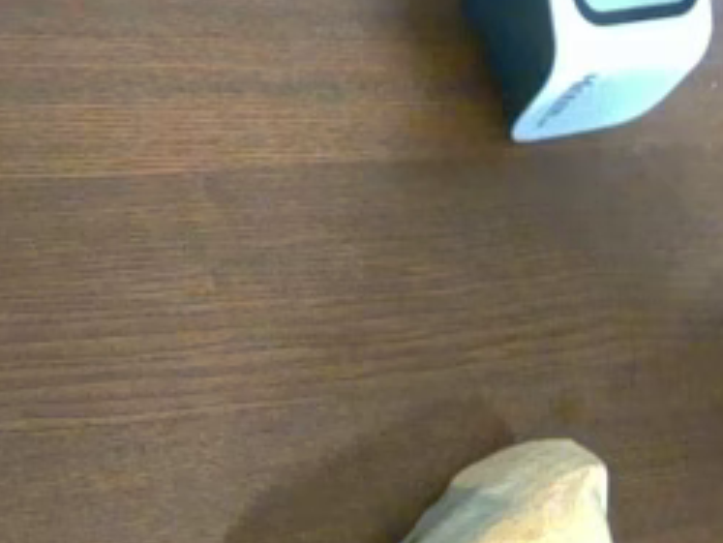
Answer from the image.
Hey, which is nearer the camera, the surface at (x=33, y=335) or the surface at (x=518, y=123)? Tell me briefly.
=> That's the surface at (x=33, y=335).
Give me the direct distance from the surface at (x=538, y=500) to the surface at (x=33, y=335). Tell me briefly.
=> approx 203 millimeters
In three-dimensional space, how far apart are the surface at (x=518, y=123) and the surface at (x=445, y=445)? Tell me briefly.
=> The distance is about 155 millimeters.
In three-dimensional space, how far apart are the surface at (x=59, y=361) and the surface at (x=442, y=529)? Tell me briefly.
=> I'd say 162 millimeters.
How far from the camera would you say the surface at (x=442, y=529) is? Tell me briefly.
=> Around 368 millimeters.
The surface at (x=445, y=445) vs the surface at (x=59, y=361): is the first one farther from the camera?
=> yes
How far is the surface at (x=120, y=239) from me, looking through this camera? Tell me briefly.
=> It's about 380 millimeters away.
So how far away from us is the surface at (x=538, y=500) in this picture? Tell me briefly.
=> Maybe 368 millimeters.
